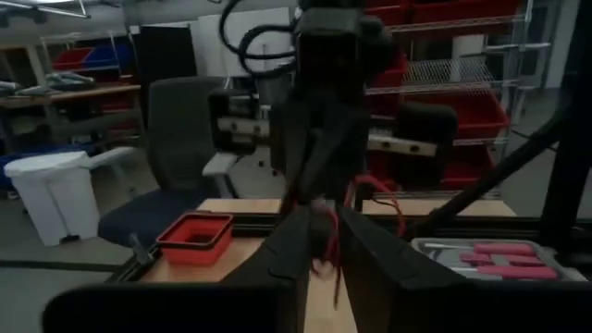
what is distance of the spot at pixel x=50, y=227 to the camera
1) 7 feet
2) 10 feet
-> 1
Which lies at a shorter distance from the camera: the spot at pixel x=196, y=78 or the spot at pixel x=60, y=185?
1) the spot at pixel x=60, y=185
2) the spot at pixel x=196, y=78
-> 2
Checking: how far is the spot at pixel x=21, y=219 from my camera right now?
1) 8 feet
2) 4 feet
-> 1
